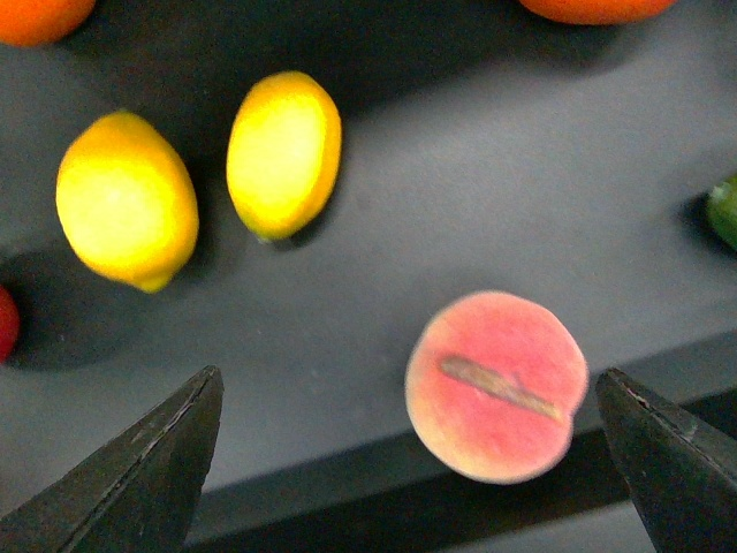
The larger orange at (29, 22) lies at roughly 24 centimeters from the camera.
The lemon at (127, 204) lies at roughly 22 centimeters from the camera.
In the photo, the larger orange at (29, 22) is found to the left of the gripper.
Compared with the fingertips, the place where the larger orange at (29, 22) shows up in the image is higher.
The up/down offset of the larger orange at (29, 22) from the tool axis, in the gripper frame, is 7 centimeters up.
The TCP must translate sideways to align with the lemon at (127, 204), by 13 centimeters to the left.
